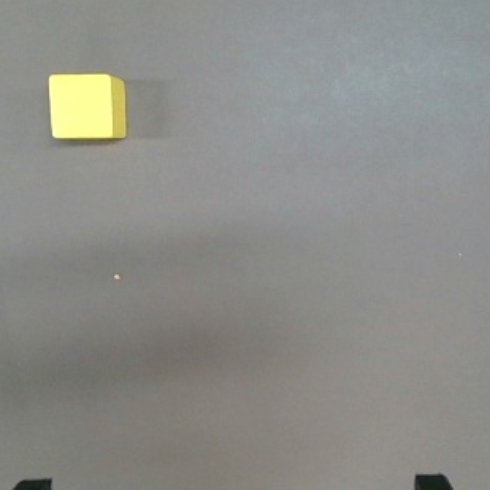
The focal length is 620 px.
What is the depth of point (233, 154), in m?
0.545
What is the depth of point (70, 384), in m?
0.587
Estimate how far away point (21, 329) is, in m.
0.577
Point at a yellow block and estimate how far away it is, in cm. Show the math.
Position in the image: (86, 102)
Edge pixels: (51, 106), (124, 106)
Size in the image = 124 - 51 = 73 px
True size: about 5.7 cm
Distance from the camera = focal length * true size / size in the image = 620 * 5.7 / 73 = 48.4 cm
